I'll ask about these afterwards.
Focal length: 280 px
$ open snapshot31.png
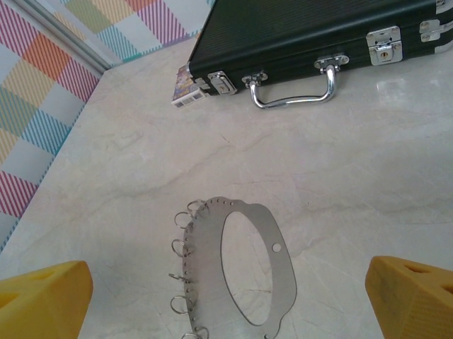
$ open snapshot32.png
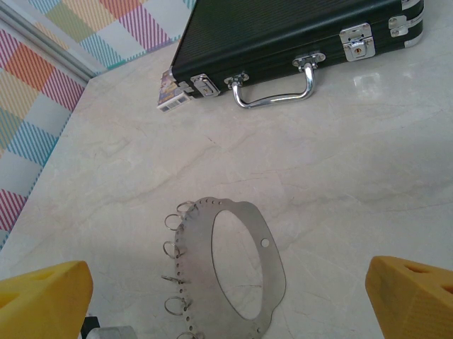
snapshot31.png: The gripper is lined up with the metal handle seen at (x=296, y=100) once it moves 82mm right and 2mm up.
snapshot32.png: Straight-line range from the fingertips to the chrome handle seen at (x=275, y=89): 300mm.
